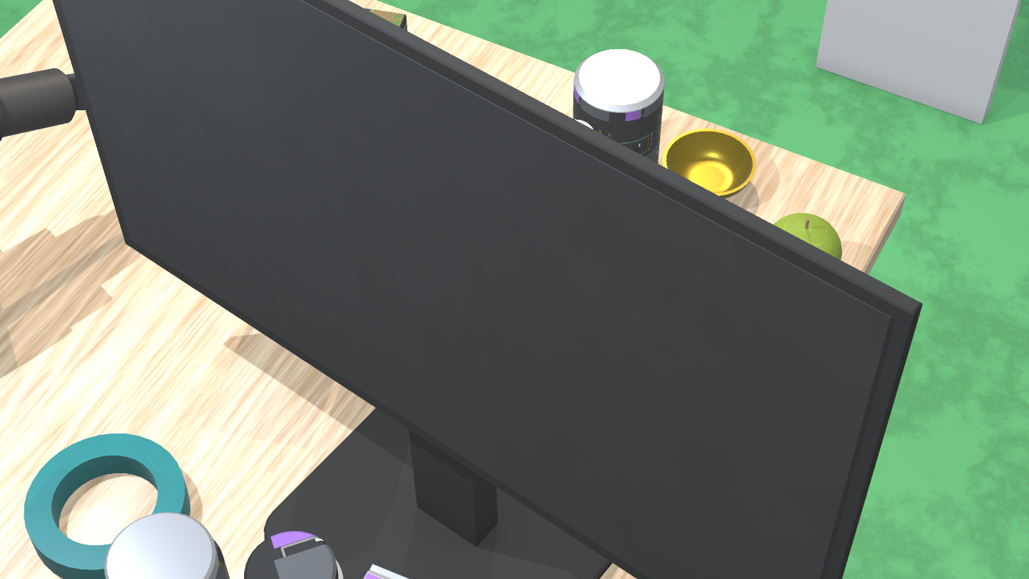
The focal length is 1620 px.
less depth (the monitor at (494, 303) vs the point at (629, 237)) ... the point at (629, 237)
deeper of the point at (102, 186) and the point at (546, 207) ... the point at (102, 186)
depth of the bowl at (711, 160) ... 1.40 meters
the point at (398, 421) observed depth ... 1.08 meters
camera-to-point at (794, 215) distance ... 1.29 meters
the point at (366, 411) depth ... 1.24 meters
